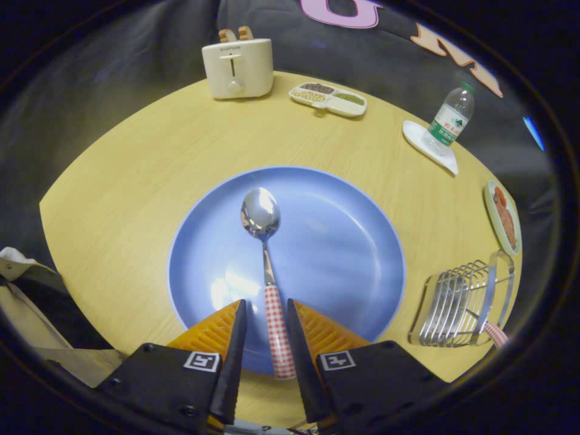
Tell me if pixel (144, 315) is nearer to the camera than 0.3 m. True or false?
true
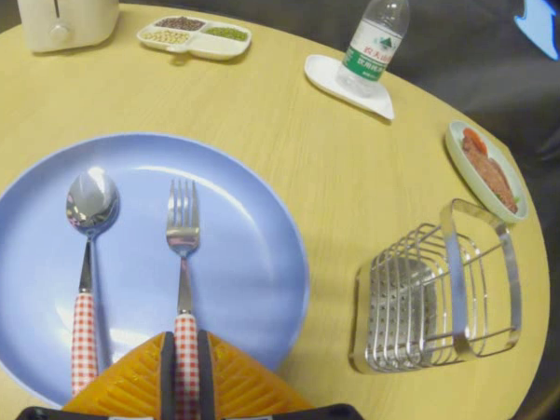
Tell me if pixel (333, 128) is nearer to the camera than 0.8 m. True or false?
true
